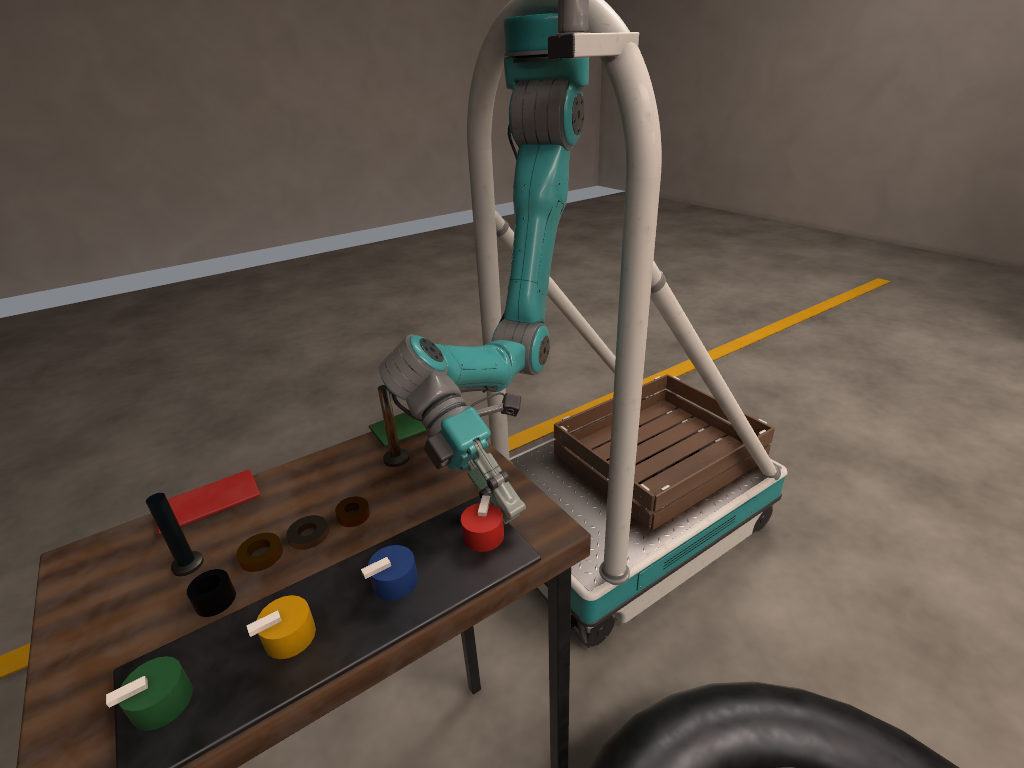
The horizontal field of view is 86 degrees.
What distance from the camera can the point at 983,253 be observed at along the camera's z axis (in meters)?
3.867

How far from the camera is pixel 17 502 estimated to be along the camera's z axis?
2064mm

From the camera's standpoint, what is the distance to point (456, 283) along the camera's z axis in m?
3.956

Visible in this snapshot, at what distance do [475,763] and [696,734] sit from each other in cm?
49.8

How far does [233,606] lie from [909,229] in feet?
16.791

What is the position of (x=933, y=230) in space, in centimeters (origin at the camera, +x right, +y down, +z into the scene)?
(314.0, -114.4, 407.1)

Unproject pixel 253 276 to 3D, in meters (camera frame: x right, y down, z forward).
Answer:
(-2.034, -0.846, 4.299)

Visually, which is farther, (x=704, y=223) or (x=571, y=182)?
(x=571, y=182)

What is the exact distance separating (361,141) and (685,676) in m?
5.104

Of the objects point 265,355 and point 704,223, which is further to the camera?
point 704,223

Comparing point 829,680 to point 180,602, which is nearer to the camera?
point 180,602

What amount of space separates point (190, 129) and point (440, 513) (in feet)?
15.957

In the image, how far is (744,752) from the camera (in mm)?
1049

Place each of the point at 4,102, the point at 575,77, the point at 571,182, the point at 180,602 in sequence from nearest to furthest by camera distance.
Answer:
the point at 180,602 → the point at 575,77 → the point at 4,102 → the point at 571,182

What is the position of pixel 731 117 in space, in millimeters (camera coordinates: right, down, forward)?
(2051, -2490, 5106)

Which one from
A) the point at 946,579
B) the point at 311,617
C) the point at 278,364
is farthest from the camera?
the point at 278,364

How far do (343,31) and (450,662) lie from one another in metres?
5.086

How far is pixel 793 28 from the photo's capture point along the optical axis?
4.431 m

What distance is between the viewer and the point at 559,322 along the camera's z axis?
328.1 cm

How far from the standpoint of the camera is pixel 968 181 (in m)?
3.812

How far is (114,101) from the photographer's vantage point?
4013 mm

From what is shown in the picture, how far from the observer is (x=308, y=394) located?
266.9cm

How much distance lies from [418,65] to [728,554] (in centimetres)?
511.5
